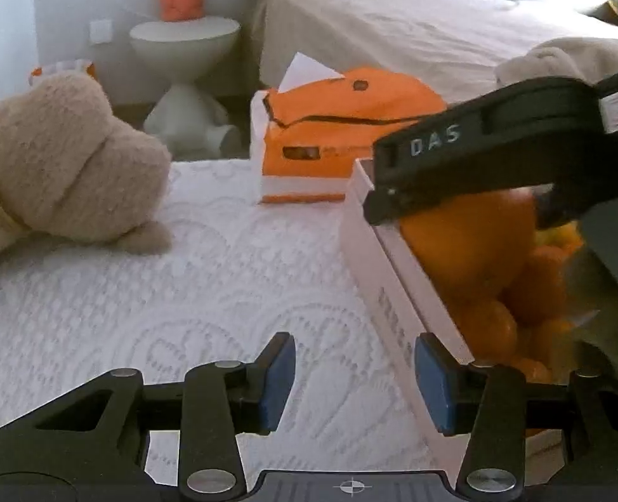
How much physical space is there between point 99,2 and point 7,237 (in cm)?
142.1

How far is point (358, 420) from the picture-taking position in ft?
0.70

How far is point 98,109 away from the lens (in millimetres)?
245

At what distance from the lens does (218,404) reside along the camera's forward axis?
0.278 ft

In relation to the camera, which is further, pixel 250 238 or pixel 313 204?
pixel 313 204

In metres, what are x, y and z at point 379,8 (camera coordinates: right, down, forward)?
(0.137, -0.497, 0.871)

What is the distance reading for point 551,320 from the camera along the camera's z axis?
23.4cm

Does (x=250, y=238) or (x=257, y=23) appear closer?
(x=250, y=238)

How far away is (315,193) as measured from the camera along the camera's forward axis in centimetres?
34.5

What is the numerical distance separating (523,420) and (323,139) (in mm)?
271

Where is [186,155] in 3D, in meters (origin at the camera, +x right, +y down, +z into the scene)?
(-0.385, -0.293, 1.414)

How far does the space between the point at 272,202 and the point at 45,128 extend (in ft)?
0.57

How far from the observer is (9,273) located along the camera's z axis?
27.0 centimetres

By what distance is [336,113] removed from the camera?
0.32 m

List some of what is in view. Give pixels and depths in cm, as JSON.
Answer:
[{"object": "tan plush dog", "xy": [13, 178], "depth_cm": 22.6}, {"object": "box", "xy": [400, 292], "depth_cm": 22.2}, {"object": "white side table", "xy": [184, 39], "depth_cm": 120.3}, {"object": "orange tissue pack", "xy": [343, 127], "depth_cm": 32.4}]

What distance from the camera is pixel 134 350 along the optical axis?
0.777 ft

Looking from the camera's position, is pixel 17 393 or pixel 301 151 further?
pixel 301 151

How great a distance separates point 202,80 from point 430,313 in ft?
5.07
